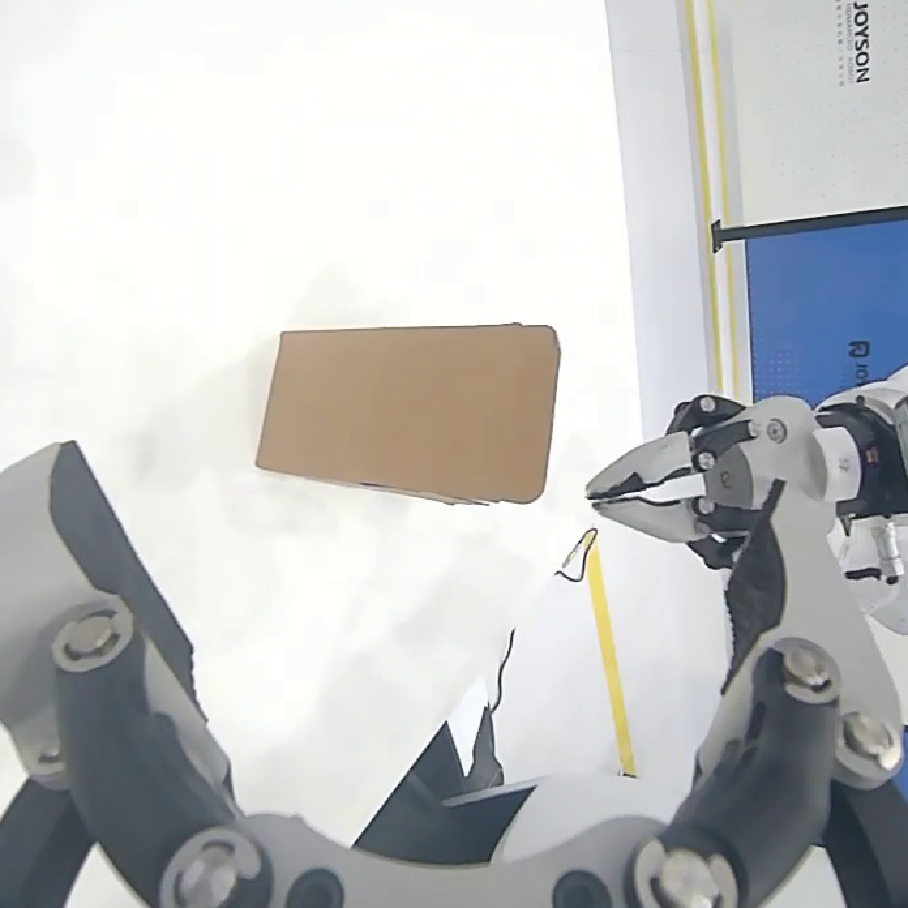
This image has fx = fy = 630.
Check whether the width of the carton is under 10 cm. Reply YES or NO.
YES
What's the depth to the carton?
29.9 cm
